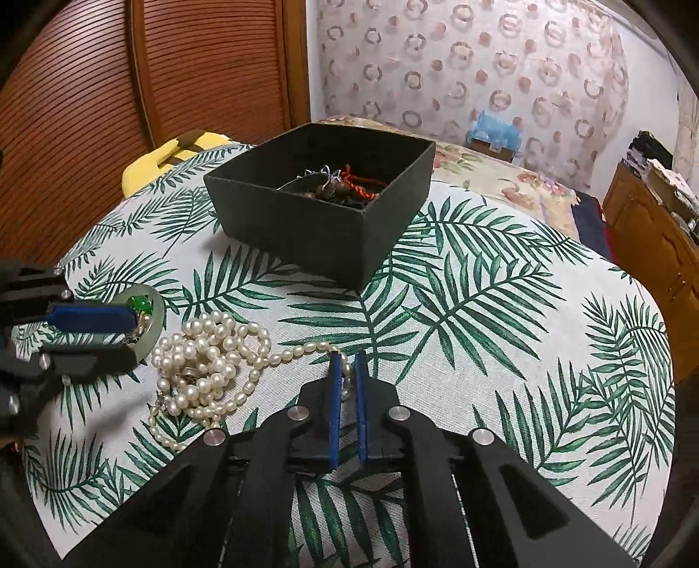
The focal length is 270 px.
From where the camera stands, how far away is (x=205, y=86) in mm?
663

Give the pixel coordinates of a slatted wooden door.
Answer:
[157,88]

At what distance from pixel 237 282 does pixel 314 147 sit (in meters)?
0.154

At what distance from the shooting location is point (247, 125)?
944 millimetres

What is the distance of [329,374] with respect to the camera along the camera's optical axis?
10.2 cm

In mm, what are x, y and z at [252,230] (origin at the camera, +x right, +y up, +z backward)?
(-65, 44, -173)

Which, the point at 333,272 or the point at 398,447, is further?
the point at 333,272

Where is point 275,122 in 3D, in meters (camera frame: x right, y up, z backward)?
(-0.354, 0.836, -1.084)

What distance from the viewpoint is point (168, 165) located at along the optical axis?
0.525m

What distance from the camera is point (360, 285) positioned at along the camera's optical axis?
0.154 meters

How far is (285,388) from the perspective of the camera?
0.405ft

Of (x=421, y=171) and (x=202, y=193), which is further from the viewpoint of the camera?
(x=202, y=193)

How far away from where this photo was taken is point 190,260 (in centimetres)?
18.5

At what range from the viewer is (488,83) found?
120.2 cm

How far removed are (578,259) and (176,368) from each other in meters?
0.311

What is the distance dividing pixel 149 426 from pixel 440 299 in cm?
18.4

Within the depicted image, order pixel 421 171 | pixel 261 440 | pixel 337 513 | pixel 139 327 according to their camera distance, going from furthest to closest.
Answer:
pixel 421 171 → pixel 139 327 → pixel 337 513 → pixel 261 440

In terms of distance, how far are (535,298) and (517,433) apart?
0.310 feet
